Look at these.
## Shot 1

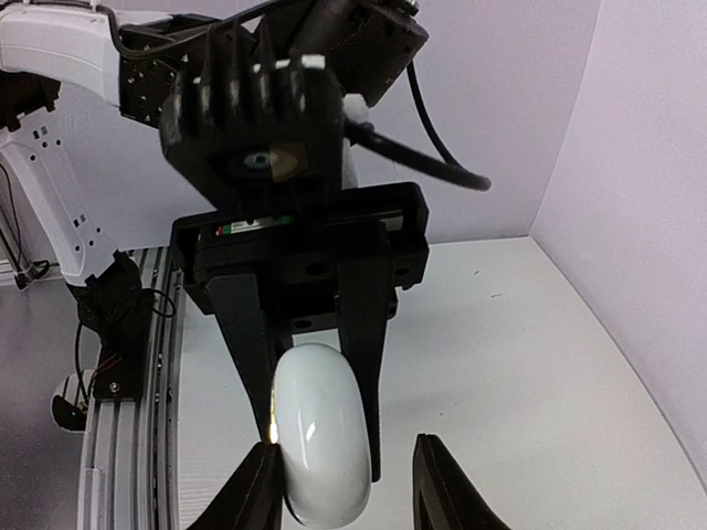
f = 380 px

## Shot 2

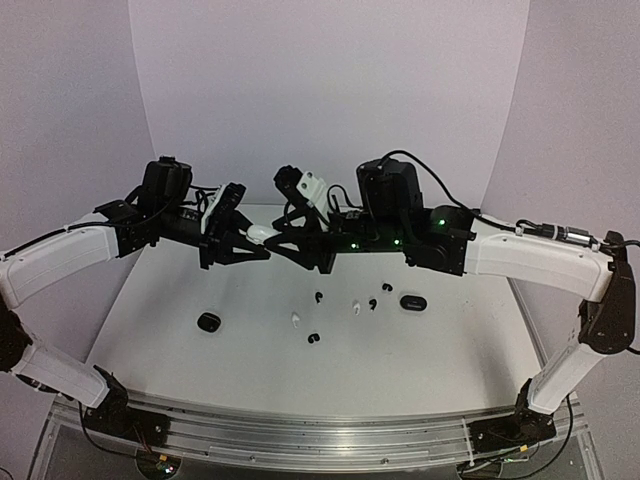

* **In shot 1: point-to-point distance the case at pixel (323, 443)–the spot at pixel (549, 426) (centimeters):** 48.1
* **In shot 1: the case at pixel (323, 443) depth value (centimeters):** 8.8
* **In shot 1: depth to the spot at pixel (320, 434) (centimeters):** 8.9
